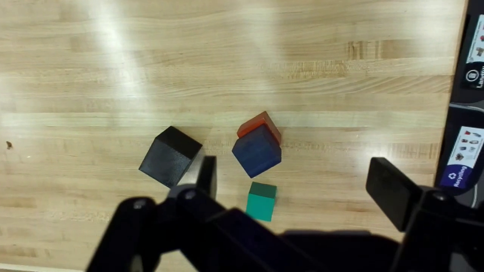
Input: If the gripper traveled in a straight line from the camera to each object, which trip would be longer, the label @ (467, 146) or the green cube @ (261, 199)?
Output: the label
Input: If you widened the canvas to add room next to the orange block @ (261, 120) on the side away from the label @ (467, 146), which edge would you extend, right or left?
Output: left
Input: Suppose the green cube @ (261, 199) is moved to where the black block @ (174, 150) now sits. Which way does it go in the image, right or left?
Output: left
Input: Which side of the orange block @ (261, 120) is the black block @ (174, 150) not on, left or right?
Output: right
Input: If this picture were rotated 90 degrees clockwise, which of the green cube @ (261, 199) or the black block @ (174, 150) would be further left?
Output: the green cube
